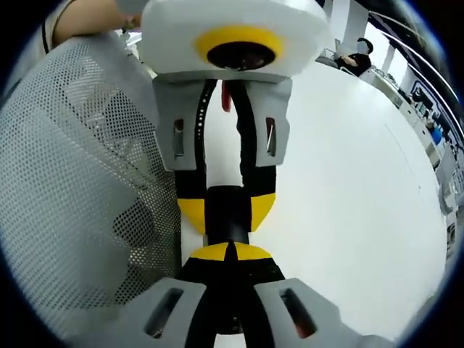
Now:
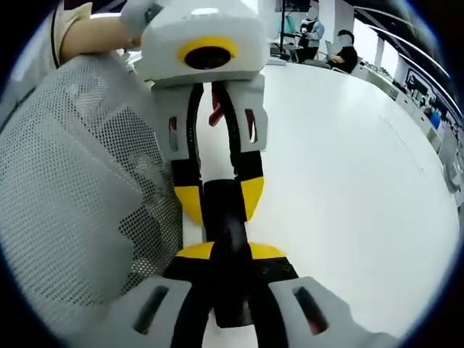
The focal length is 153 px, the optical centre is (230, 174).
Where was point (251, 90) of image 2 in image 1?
[276, 96]
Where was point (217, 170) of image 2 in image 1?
[221, 170]
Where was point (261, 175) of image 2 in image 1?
[273, 191]
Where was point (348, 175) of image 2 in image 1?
[353, 188]
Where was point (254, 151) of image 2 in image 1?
[270, 166]
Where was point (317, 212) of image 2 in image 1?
[321, 226]
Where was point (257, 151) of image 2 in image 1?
[273, 166]
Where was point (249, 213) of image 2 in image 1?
[254, 225]
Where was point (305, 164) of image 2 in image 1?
[313, 172]
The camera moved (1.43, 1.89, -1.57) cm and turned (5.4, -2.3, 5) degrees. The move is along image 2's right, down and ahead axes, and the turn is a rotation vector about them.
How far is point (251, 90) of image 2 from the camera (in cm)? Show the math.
In image 1: (276, 96)
Lens distortion: too large to triangulate
Depth ≈ 10.4 cm
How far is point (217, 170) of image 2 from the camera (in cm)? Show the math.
In image 1: (221, 170)
Lens distortion: small
Without the rotation = (221, 170) rotated by (-5.4, 2.3, -5) degrees = (227, 185)
Shift in y = 185 - 170 = 15 px
Pixels from centre = 185 - 174 = 11 px
Depth = (focal length · move down - pixels from centre · move ahead) / shift = (153 · 1.89 - 11 · (-1.57)) / 15 = (289.17 - (-17.27)) / 15 = 306.44 / 15 = 20.4 cm
